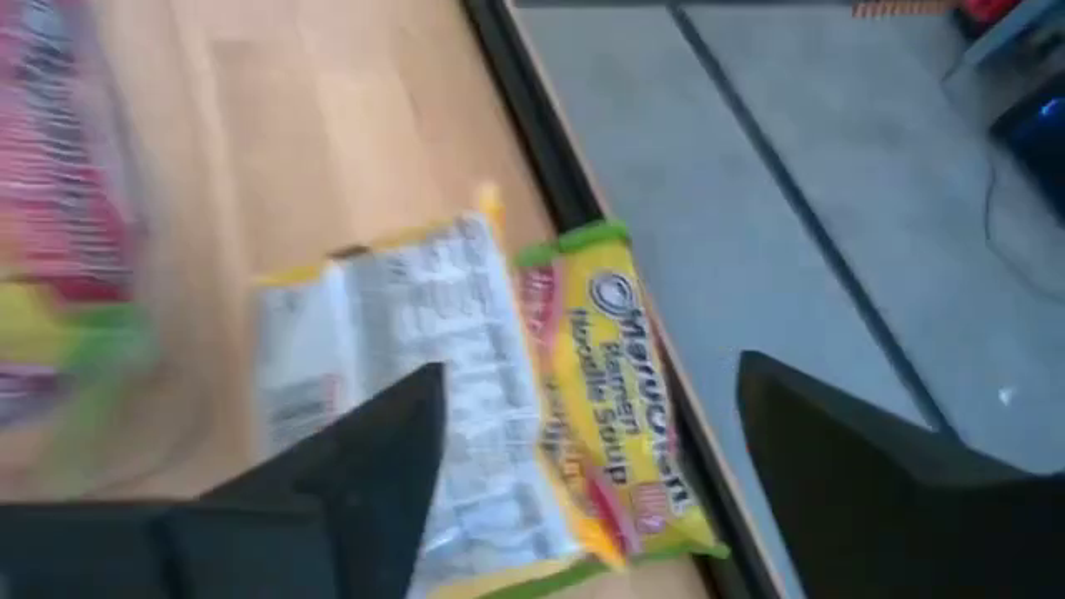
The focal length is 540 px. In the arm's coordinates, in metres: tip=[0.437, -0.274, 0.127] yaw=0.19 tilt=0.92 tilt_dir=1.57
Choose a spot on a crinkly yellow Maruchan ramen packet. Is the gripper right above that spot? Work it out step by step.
Crinkly yellow Maruchan ramen packet: pixel (583, 300)
Spot straight below the gripper: (520, 461)
Error right in the picture ≈ 0.030 m
Error up in the picture ≈ 0.072 m
Picture right, in the arm's axes = (cos(yaw), sin(yaw)) = (cos(0.19), sin(0.19)) = (0.982, 0.189)
Picture up, in the arm's axes = (-sin(yaw), cos(yaw)) = (-0.189, 0.982)
Move = error right · picture right + error up · picture up = 0.030 · (0.982, 0.189) + 0.072 · (-0.189, 0.982) = (0.016, 0.076) m
New position = tip + move = (0.437, -0.274) + (0.016, 0.076) = (0.453, -0.198) m
Length of the move = √(0.016² + 0.076²) = 0.078 m
Lined up (within 0.02 m)? 0.078 ≥ 0.02, so no
